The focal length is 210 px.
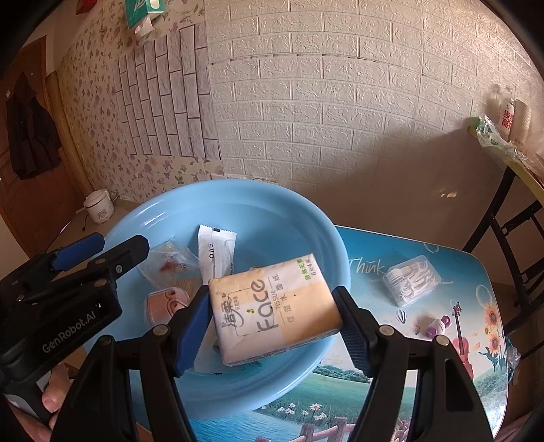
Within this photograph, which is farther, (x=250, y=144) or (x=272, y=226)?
(x=250, y=144)

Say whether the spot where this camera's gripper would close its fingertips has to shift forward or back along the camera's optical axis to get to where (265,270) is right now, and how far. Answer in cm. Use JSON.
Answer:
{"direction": "back", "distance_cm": 1.8}

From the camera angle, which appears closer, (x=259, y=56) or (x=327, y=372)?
(x=327, y=372)

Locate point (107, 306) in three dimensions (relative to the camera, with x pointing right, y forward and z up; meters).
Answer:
(-0.078, 0.071, -0.034)

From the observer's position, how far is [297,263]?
0.372 ft

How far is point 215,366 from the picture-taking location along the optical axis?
167mm

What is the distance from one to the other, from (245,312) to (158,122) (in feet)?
3.30

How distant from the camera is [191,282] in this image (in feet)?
0.69

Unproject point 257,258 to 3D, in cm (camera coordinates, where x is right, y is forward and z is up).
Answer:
(-2.0, 27.1, -3.3)

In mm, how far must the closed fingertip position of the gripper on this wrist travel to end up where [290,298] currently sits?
29

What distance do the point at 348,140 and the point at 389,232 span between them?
1.351 ft

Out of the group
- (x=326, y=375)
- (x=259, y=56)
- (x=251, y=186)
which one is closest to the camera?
(x=326, y=375)

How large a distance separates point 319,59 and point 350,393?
2.387 feet

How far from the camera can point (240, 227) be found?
27.6cm

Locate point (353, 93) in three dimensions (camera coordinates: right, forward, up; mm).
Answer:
(239, 481, 415)

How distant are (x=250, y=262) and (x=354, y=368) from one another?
182mm

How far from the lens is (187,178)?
0.95 m

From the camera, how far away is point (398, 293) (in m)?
0.22

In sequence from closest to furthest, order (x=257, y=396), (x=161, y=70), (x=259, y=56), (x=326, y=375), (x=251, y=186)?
(x=257, y=396) → (x=326, y=375) → (x=251, y=186) → (x=259, y=56) → (x=161, y=70)

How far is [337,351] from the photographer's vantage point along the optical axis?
0.609 ft

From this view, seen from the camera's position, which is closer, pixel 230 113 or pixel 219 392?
pixel 219 392

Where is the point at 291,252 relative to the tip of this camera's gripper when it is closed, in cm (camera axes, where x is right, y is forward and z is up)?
(2.0, 10.1, 1.5)

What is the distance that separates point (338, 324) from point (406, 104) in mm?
657

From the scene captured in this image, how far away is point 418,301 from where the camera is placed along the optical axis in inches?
8.57

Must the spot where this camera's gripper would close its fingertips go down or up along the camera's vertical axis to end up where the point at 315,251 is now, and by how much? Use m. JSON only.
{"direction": "up", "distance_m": 0.020}

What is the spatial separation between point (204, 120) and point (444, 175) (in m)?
0.92

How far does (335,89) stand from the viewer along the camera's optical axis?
1.617ft
